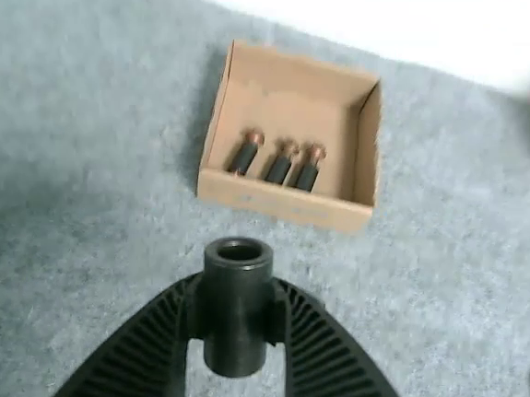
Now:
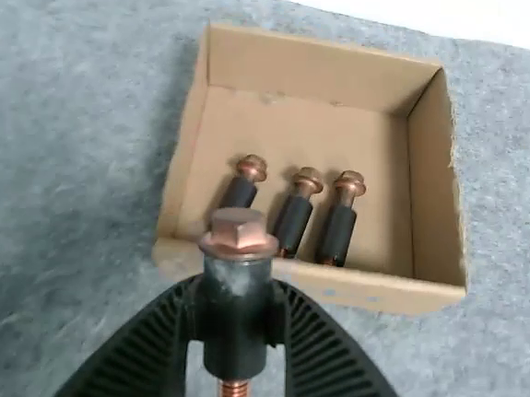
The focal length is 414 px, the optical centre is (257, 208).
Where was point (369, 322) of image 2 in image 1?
[321, 235]
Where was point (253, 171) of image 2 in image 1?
[256, 140]
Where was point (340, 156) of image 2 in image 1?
[312, 134]
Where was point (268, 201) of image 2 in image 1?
[264, 159]
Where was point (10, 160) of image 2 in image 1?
[101, 121]
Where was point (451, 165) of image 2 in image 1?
[375, 143]
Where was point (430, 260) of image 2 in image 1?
[360, 199]
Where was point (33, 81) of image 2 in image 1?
[112, 69]
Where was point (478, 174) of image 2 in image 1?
[401, 153]
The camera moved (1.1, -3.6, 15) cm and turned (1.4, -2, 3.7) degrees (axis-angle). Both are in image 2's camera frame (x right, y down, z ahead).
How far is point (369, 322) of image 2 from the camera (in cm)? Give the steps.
Same point in image 1: (321, 235)
Lens distortion: small
Corrected for the turn = (321, 235) rotated by (-1.4, 2, -3.7) degrees = (338, 241)
Shift in y = 241 - 322 = -81 px
Pixels from centre = 241 - 208 = 33 px
Depth = (focal length * move down - pixels from centre * move ahead) / shift = (414 * (-3.6) - 33 * 15) / (-81) = (-1490.4 - 495) / (-81) = -1985.4 / (-81) = 24.5 cm
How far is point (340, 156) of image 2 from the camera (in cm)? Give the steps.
Same point in image 1: (312, 134)
Lens distortion: small
Corrected for the turn = (312, 134) rotated by (-1.4, 2, -3.7) degrees = (322, 140)
Shift in x = 322 - 340 = -18 px
Pixels from centre = 322 - 257 = 65 px
Depth = (focal length * move right - pixels from centre * move ahead) / shift = (414 * 1.1 - 65 * 15) / (-18) = (455.4 - 975) / (-18) = -519.6 / (-18) = 28.9 cm
